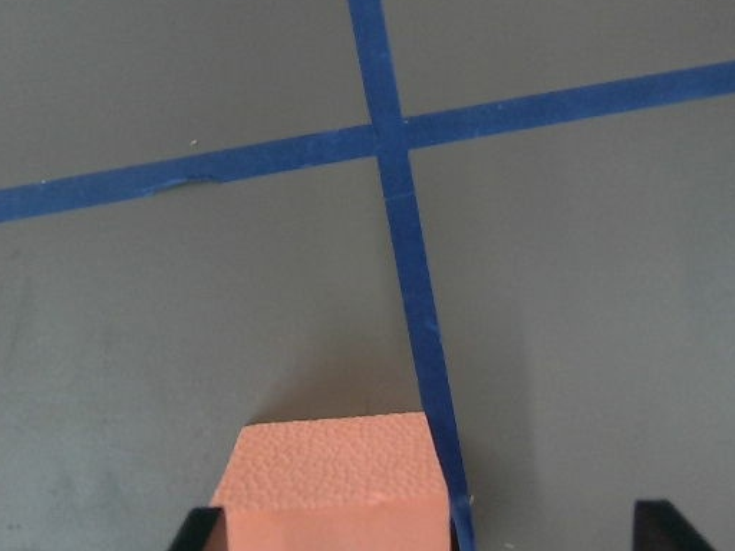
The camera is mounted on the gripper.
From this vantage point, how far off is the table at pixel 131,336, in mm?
211 mm

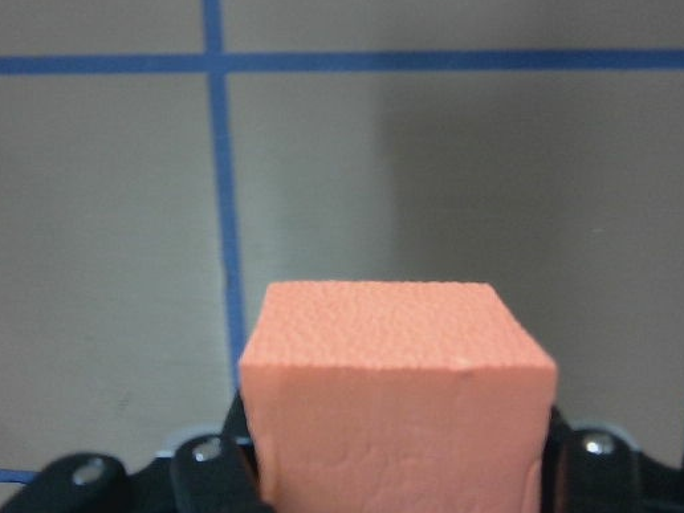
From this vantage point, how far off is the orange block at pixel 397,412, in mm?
118 mm

